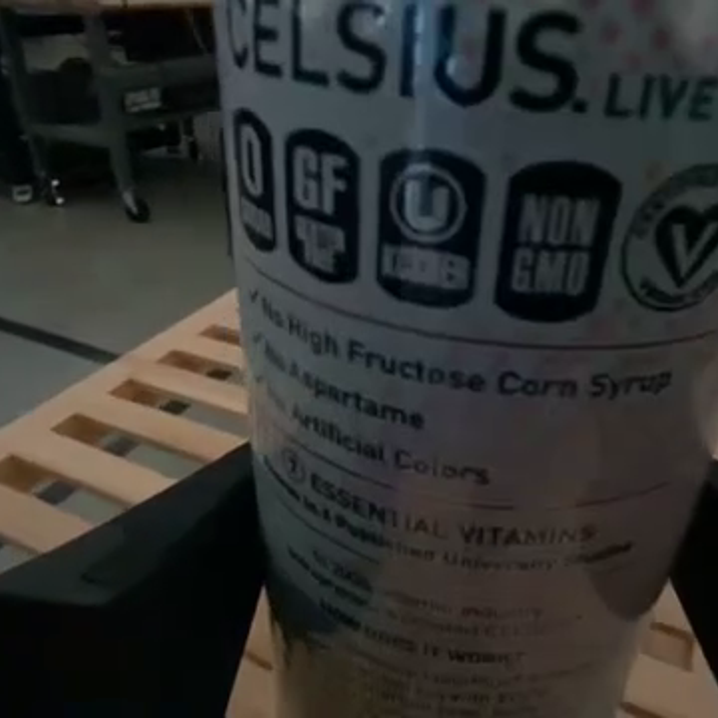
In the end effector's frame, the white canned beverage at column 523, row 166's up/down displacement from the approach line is 0.05 meters up.
